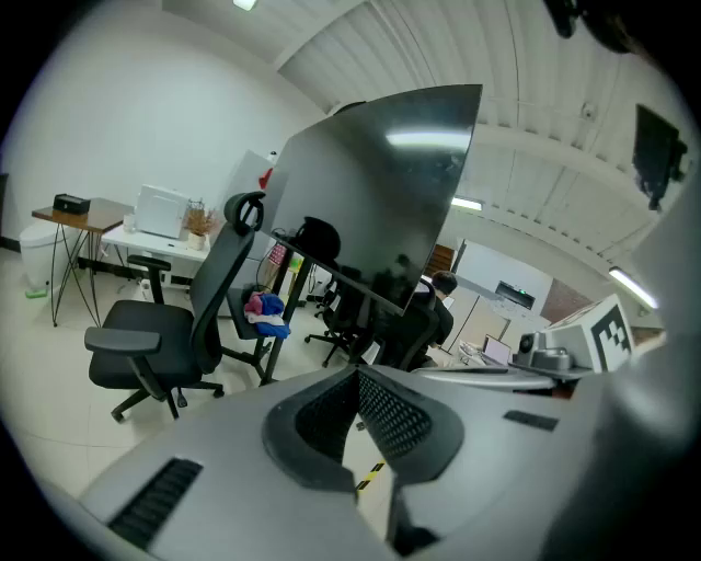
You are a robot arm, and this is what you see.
Between the point at [271, 157] and the point at [277, 209], how far is it, in cm? Answer in JSON. -> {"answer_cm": 85.6}
What distance is the point at [271, 157] from the camera at, in cm? Answer in JSON. -> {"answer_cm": 113.9}
Camera-to-point at [399, 284] range, in cm? Answer in JSON. -> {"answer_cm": 33.8}
